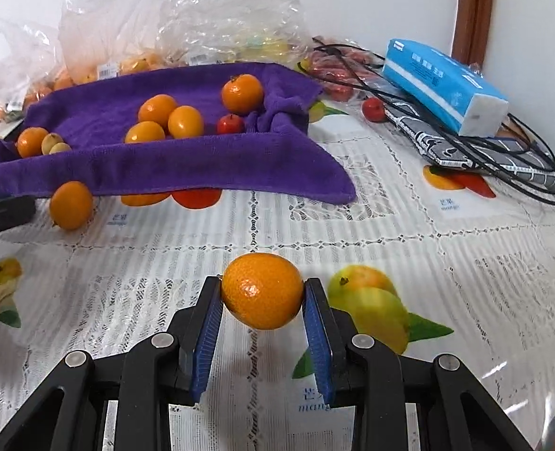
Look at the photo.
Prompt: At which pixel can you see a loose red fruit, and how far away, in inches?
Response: x=373, y=107, 11.3 inches

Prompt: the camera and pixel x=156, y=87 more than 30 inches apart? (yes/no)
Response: No.

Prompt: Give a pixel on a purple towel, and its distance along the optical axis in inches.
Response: x=144, y=169, 7.6 inches

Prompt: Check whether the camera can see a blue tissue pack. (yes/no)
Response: Yes.

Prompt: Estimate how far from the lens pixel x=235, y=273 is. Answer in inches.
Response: 4.2

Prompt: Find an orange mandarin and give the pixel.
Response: x=262, y=290

